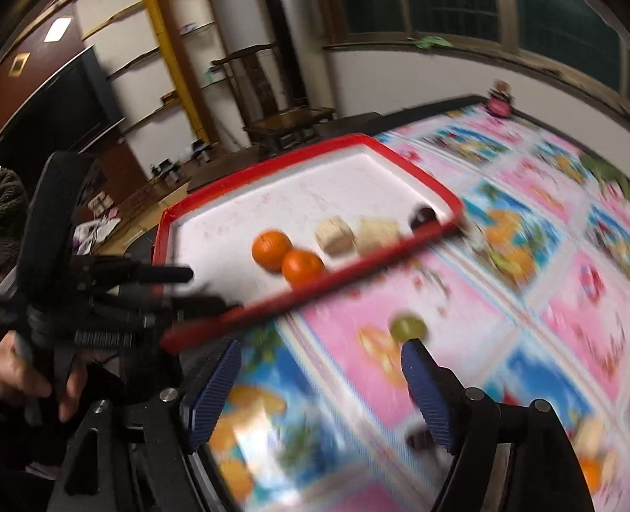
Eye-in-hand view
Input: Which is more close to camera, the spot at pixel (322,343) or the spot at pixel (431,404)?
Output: The spot at pixel (431,404)
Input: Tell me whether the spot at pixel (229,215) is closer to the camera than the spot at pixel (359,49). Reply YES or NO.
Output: YES
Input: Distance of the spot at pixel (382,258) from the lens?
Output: 8.0 in
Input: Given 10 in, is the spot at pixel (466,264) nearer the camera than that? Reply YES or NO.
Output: YES
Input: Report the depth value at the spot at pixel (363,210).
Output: 10.6 in
